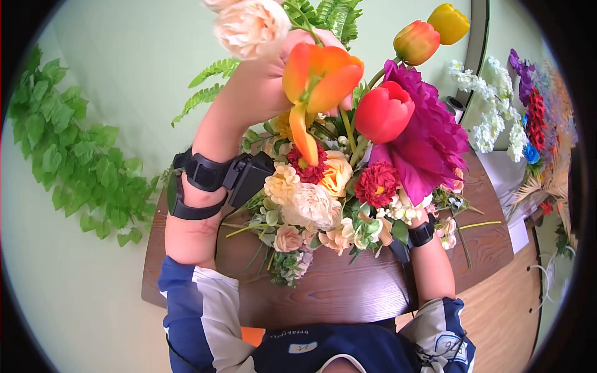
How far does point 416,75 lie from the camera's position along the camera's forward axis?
14.2 cm

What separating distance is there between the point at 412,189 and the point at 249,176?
159mm

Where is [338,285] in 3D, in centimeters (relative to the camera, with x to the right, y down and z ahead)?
(9.8, 20.0, 35.8)

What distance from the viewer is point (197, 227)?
0.203m

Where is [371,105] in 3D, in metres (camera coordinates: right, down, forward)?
(0.049, -0.052, 0.102)

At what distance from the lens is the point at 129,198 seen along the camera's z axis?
53.3 cm

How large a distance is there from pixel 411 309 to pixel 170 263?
1.503ft

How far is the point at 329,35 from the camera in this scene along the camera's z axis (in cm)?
9.6

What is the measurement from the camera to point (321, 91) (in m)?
0.094

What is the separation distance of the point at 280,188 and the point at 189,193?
0.316 feet

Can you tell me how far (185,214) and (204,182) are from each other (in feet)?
0.154

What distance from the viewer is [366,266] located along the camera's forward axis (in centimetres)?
36.6

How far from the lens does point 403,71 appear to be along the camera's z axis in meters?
0.137

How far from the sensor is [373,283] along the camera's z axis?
34.4cm

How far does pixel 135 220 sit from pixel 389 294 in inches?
36.00

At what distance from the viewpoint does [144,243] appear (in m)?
0.591

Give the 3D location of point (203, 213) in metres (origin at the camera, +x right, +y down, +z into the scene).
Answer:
(-0.096, 0.025, 0.194)
